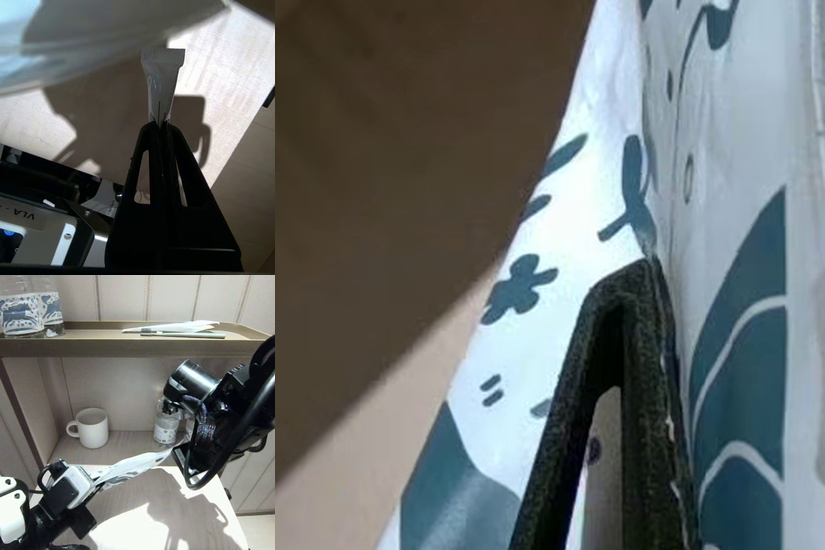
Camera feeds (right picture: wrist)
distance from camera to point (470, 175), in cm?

28.9 cm

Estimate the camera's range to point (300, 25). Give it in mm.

362 mm

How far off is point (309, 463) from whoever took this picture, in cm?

25.2 cm

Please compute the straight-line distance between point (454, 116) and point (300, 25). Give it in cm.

8.9 cm

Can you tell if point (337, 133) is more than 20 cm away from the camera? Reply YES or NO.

YES

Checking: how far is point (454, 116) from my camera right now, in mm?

304 mm

